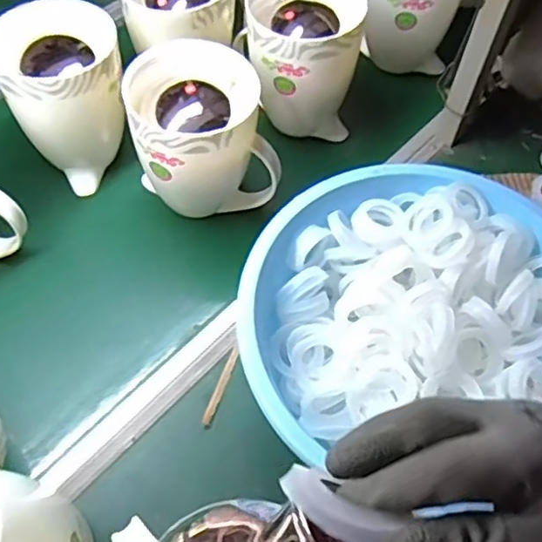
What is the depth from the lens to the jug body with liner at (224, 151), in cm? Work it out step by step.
Opposite edges: (179, 39), (220, 214)
True span across the line of sight ≈ 22.1 cm
Span in the image = √((220 − 179)² + (214 − 39)²) = 180 px
Focal length ≈ 620 px
Depth = focal length × true span / span in the image = 620 × 22.1 / 180 = 76.1 cm
